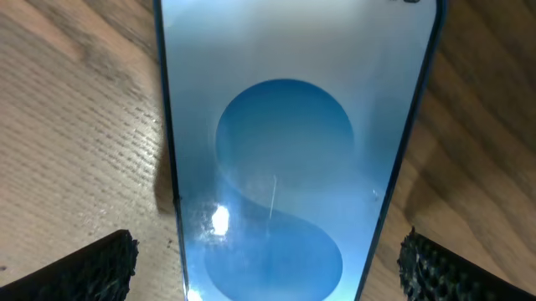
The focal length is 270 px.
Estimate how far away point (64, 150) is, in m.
0.100
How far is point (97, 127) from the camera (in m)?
0.095
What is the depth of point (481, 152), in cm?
9.4
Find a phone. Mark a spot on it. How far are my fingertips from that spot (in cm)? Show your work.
Where the fingertips would meet: at (267, 247), depth ≈ 9.5 cm
Phone: at (295, 73), depth ≈ 8.0 cm
Forward = object depth − fingertip depth = 8.0 − 9.5 = -1.5 cm
Right of the fingertips ≈ 0.8 cm
Down from the fingertips ≈ -5.6 cm
Distance = √(forward² + right² + down²) = √((-1.5)² + 0.8² + (-5.6)²) = 5.9 cm
